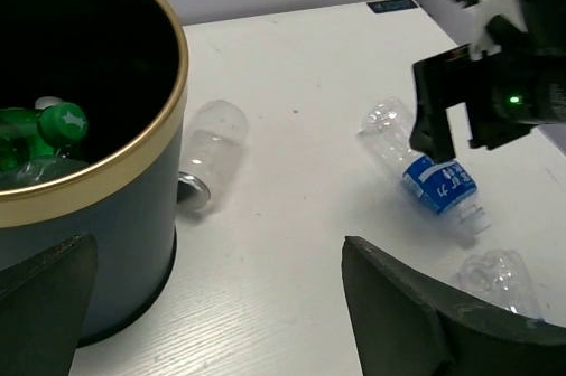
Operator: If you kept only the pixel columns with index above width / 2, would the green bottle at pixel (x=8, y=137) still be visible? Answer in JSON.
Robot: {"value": "no"}
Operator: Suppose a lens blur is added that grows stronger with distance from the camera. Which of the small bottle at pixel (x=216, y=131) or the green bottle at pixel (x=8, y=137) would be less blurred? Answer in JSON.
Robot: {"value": "the green bottle"}
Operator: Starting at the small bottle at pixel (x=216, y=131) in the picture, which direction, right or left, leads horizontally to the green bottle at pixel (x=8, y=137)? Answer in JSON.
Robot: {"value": "left"}
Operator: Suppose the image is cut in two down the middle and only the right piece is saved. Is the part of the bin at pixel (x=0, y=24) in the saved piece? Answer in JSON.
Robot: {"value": "no"}
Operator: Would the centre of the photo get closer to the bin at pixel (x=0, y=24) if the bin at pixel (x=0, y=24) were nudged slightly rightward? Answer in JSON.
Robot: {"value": "yes"}
